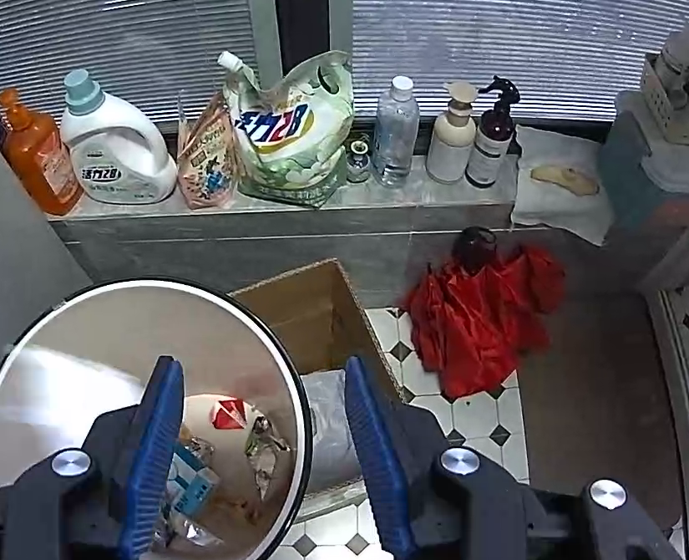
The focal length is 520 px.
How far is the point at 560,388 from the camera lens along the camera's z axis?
1.059 metres

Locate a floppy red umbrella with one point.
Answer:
(478, 313)

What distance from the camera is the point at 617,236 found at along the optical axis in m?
0.923

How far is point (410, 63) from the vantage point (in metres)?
0.734

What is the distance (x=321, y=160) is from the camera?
729mm

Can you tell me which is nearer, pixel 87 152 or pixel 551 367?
pixel 87 152

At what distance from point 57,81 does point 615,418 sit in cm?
130.0

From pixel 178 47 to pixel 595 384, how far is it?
1082mm

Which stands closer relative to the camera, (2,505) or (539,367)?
(2,505)

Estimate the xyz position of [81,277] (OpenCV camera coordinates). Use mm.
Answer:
(-501, 3, 894)

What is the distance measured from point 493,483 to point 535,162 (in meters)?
0.868

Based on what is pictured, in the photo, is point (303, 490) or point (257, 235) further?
point (257, 235)

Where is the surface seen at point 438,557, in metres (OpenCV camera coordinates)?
(0.016, 0.044, 0.072)

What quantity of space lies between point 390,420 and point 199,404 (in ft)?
1.584

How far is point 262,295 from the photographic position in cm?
67.9

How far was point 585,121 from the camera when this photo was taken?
0.841 m

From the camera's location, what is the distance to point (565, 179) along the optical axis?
33.31 inches

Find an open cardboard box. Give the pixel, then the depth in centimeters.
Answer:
[311,313], 75.6 centimeters

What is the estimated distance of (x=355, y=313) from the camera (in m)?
0.672
